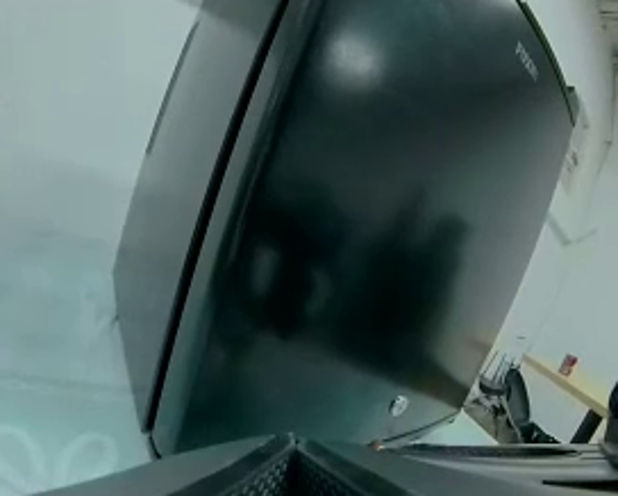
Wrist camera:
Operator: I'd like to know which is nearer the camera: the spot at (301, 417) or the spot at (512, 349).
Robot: The spot at (301, 417).
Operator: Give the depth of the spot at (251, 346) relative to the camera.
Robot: 7.7 inches.
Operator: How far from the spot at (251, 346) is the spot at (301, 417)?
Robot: 3.2 inches.
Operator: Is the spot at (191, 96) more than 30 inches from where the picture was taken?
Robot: No.
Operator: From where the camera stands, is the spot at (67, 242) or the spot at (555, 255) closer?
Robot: The spot at (67, 242).
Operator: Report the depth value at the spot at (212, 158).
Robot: 7.7 inches.
